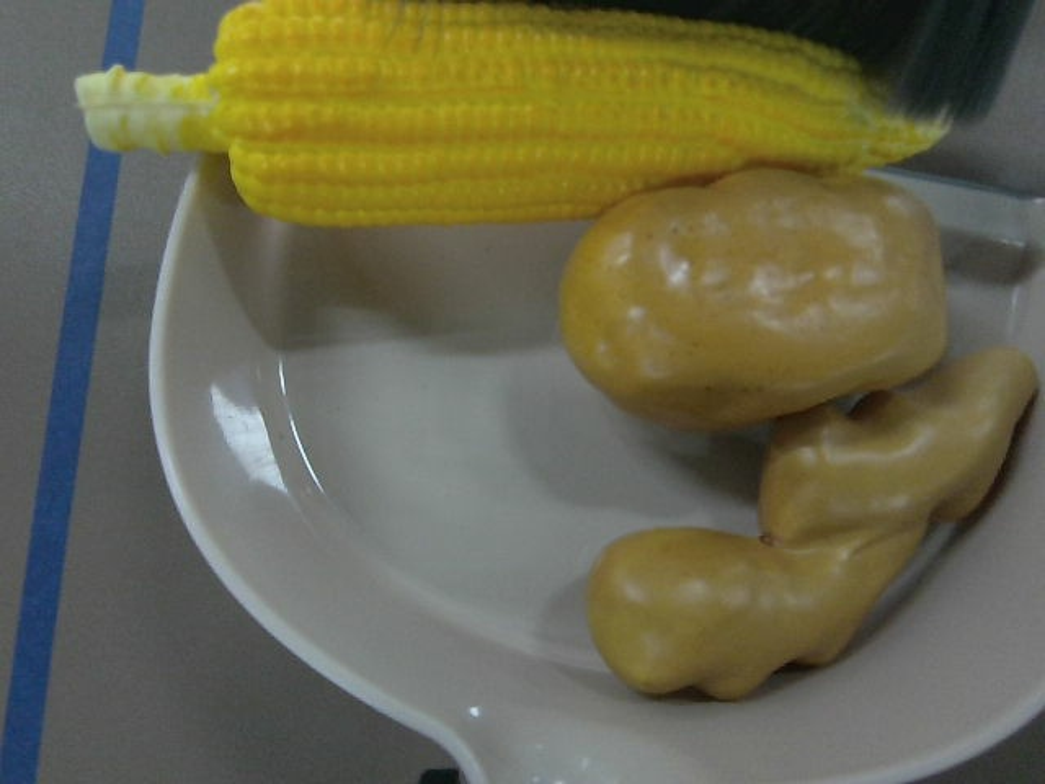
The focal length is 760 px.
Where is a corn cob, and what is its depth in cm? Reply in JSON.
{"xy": [356, 113], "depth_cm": 16.7}
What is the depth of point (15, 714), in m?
0.196
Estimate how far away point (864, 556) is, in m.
0.169
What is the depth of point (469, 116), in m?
0.169
